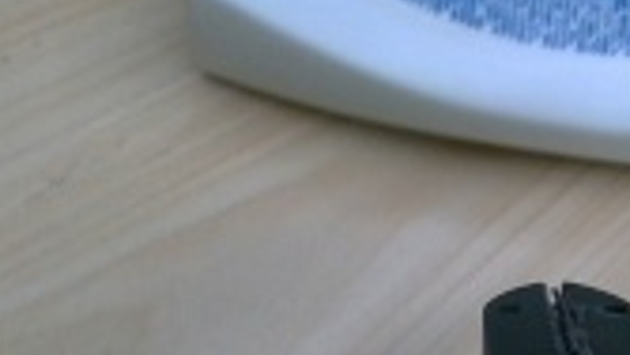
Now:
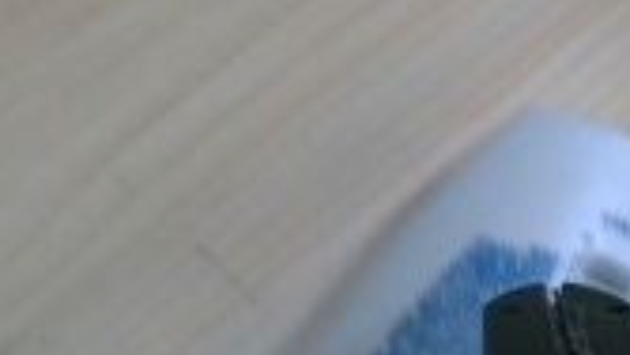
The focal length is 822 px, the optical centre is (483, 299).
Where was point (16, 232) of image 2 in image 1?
out of view
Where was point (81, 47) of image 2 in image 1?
out of view
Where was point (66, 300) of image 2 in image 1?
out of view
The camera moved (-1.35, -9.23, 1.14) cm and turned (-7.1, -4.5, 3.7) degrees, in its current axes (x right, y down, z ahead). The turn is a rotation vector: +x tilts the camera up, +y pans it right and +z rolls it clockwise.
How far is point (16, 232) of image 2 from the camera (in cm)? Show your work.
Match in image 1: out of view, so can't triangulate
Depth: about 17.2 cm
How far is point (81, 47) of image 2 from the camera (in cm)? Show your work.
Match in image 1: out of view, so can't triangulate
Depth: about 19.1 cm
